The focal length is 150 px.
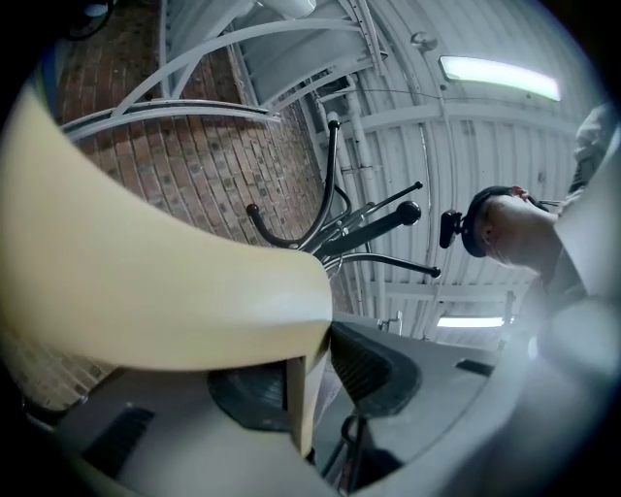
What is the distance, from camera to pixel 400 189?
1.283m

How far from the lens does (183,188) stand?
15.91 inches

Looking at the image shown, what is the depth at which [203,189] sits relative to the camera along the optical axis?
1.529 feet

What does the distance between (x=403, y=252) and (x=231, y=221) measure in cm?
177.8

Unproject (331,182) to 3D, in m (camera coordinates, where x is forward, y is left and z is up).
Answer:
(0.227, -0.033, 0.111)

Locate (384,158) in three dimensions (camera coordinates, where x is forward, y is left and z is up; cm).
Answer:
(120.6, -71.7, 89.7)

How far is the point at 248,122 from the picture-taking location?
596 millimetres

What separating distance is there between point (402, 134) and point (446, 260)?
51.92 inches

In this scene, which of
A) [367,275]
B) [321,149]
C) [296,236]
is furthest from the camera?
[367,275]

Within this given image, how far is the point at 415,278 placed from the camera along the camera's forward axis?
1653 millimetres

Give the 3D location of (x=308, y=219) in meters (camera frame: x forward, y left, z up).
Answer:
(1.062, 0.025, 0.224)

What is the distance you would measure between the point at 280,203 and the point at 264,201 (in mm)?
124

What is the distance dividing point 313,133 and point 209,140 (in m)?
1.025

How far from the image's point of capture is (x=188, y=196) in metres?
0.423

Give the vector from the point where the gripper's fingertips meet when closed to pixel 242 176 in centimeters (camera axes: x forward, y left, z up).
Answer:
(49.8, 33.4, 40.3)

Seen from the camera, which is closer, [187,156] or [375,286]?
[187,156]

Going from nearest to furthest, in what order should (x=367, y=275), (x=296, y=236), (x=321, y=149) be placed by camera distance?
(x=296, y=236) → (x=321, y=149) → (x=367, y=275)

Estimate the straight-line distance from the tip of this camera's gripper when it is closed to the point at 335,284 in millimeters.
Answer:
1400

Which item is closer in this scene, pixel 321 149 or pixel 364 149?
pixel 364 149

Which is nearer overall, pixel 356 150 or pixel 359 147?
pixel 359 147

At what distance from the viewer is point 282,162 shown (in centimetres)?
83.2

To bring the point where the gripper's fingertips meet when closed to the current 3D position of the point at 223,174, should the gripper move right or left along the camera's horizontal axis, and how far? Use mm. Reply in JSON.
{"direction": "left", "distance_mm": 383}

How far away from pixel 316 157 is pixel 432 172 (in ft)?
3.599

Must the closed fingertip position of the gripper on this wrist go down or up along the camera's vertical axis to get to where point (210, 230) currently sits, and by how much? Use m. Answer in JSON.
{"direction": "up", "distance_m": 0.131}

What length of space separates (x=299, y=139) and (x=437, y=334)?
3.341 meters

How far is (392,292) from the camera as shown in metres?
1.722

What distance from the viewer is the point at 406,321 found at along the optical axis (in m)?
2.061
